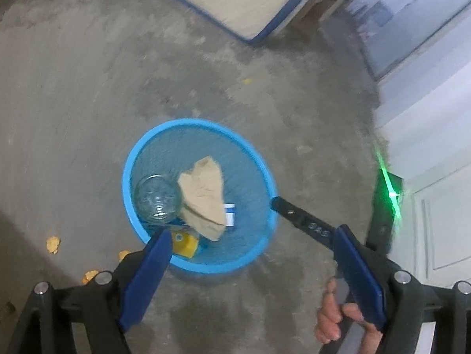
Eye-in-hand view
> Would a 5.9 cm gap between the fingers be wide enough for the crumpled tan paper @ (x=204, y=191)? Reply YES or NO.
NO.
> Where the crumpled tan paper @ (x=204, y=191) currently is, that's where the small blue-and-white carton @ (x=230, y=217) should go; what's the move in the camera's left/right, up/down and forward/back directions? No need to be exact.
5 cm left, 5 cm up and 1 cm forward.
